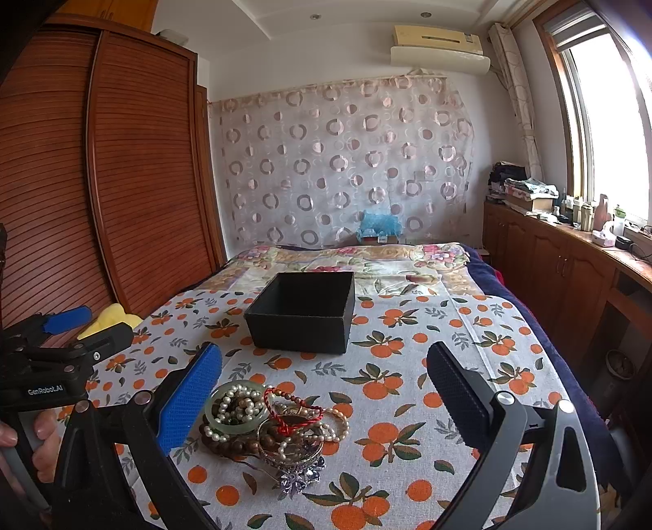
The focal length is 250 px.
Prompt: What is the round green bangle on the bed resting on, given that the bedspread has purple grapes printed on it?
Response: The bedspread, but it's printed with oranges

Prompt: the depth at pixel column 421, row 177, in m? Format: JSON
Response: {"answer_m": 1.89}

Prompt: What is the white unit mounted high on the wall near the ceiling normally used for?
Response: Cooling the room

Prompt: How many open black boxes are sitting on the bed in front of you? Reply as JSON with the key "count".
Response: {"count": 1}

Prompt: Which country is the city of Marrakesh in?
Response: Marrakesh is in Morocco.

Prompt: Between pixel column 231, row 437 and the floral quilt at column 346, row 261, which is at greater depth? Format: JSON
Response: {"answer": "floral quilt at column 346, row 261"}

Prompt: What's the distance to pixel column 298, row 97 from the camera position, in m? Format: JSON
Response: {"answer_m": 1.78}

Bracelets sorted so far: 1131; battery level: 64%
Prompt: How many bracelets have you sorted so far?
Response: I have sorted 1131 bracelets so far.

